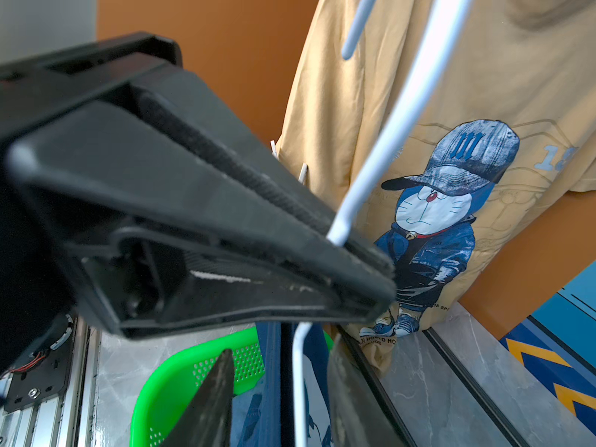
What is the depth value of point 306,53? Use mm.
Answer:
About 189 millimeters.
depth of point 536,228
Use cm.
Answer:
About 46.2 centimeters.
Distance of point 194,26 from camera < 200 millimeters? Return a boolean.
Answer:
False
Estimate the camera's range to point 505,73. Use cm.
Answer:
About 25.1 centimeters.
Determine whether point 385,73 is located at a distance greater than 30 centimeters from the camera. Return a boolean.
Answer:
False
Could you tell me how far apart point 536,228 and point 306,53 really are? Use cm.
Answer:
About 50.5 centimeters.
